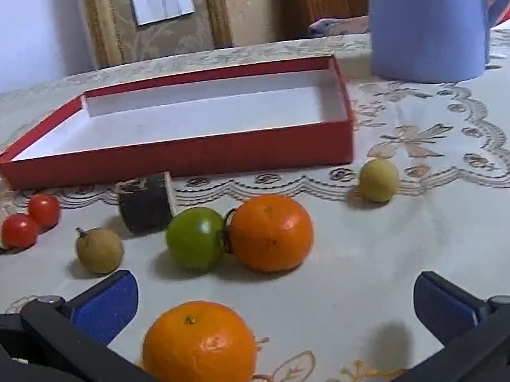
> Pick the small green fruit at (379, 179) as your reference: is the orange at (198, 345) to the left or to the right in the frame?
Left.
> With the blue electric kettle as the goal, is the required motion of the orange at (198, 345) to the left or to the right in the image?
Right.
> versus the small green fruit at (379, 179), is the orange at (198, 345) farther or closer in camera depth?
Closer.
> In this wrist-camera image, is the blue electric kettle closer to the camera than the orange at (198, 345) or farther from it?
Farther.
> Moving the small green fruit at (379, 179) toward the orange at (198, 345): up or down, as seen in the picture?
Down.
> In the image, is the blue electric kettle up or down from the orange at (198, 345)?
Up.
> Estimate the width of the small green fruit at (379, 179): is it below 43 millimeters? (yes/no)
Yes.
